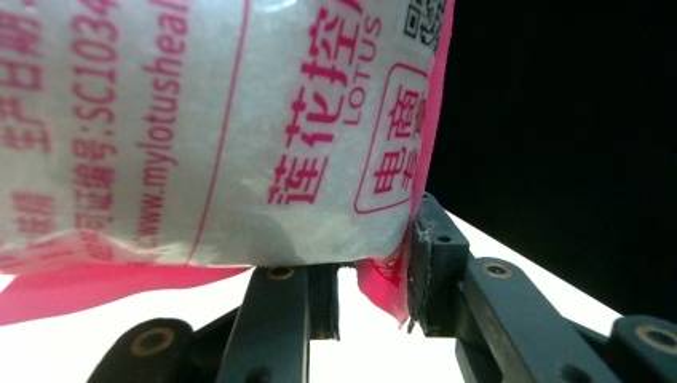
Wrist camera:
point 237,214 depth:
6.1 centimeters
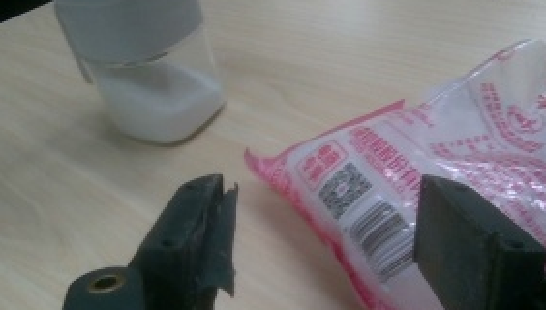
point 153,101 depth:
28.4 centimeters
